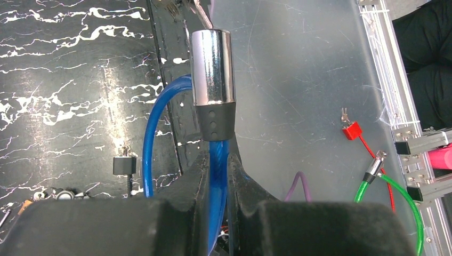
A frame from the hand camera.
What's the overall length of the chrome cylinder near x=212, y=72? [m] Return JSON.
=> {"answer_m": 0.038}
